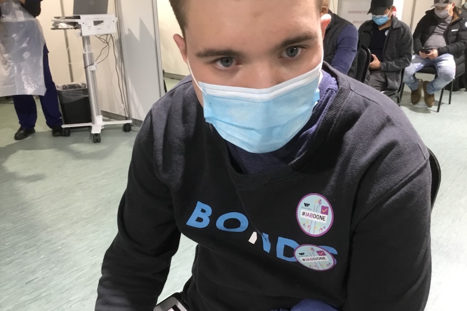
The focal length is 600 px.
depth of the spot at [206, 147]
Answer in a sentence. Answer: Along the camera's viewing axis, the spot at [206, 147] is 197 cm out.
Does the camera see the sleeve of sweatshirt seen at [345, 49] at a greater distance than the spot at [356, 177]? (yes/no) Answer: yes
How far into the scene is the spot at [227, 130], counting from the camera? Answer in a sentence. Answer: In this image, the depth of the spot at [227, 130] is roughly 190 cm.
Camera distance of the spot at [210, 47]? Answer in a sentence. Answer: The distance from the camera to the spot at [210, 47] is 183 cm.
